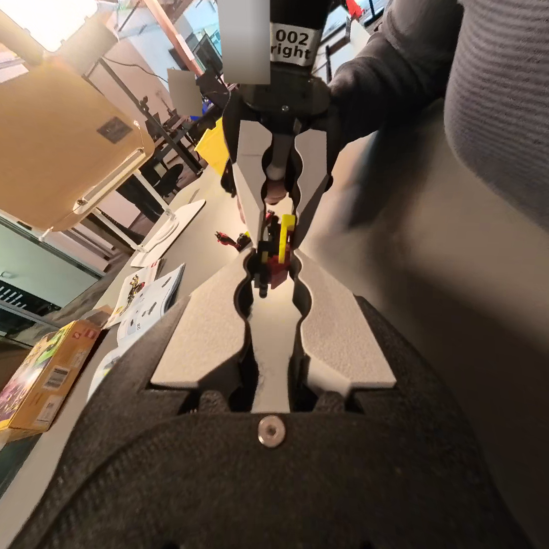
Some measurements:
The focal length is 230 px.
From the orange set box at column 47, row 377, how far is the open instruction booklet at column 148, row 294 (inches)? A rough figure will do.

As the crow flies, the orange set box at column 47, row 377 to the open instruction booklet at column 148, row 294 is 7 in.

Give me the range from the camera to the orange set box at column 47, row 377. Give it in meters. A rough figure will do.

The distance between the lens and the orange set box at column 47, row 377 is 0.34 m.

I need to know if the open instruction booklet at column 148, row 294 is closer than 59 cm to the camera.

yes

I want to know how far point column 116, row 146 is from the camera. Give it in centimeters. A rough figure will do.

The estimated depth of point column 116, row 146 from the camera is 52 cm.

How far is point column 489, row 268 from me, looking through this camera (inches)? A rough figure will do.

Point column 489, row 268 sits 6 in from the camera.

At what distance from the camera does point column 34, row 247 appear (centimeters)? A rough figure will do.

Point column 34, row 247 sits 327 cm from the camera.

